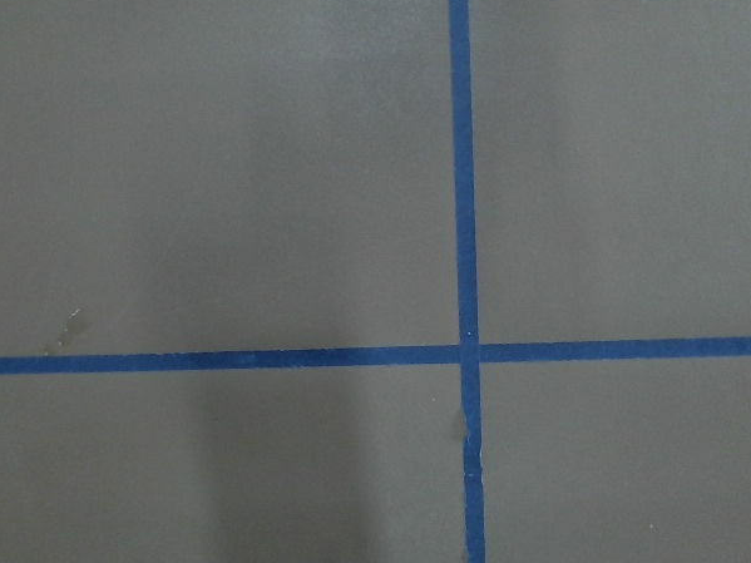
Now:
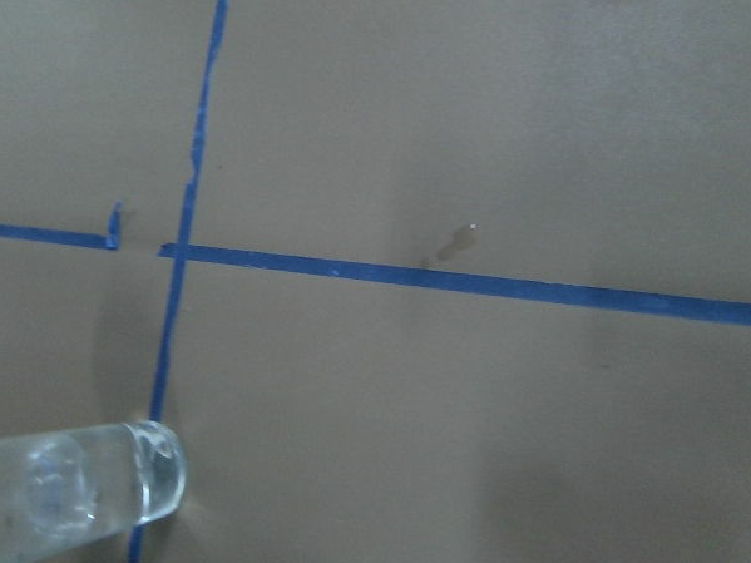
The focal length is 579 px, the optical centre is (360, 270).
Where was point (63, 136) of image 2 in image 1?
out of view
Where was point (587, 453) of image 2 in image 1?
[213, 493]
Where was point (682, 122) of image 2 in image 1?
[244, 198]
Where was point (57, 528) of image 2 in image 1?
out of view
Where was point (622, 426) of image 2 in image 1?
[236, 466]
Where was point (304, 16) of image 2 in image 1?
out of view
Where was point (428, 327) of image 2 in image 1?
[62, 410]
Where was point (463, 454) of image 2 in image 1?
[114, 517]
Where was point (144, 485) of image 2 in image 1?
out of view
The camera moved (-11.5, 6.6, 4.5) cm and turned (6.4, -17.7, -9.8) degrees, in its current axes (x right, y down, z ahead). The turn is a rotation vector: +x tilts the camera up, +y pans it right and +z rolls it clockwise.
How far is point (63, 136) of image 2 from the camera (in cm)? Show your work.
Same point in image 1: out of view, so can't triangulate
Estimated depth: about 43.8 cm
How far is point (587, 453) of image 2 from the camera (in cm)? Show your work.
Same point in image 1: (213, 493)
Lens distortion: small
Without the rotation = (213, 493) rotated by (-6.4, 17.7, 9.8) degrees = (350, 546)
Parallax in x = 350 - 587 = -237 px
Pixels from centre = 350 - 360 = -10 px
Depth = (focal length * move right - pixels from centre * move ahead) / parallax = (579 * (-11.5) - (-10) * 4.5) / (-237) = (-6658.5 - (-45)) / (-237) = -6613.5 / (-237) = 27.9 cm
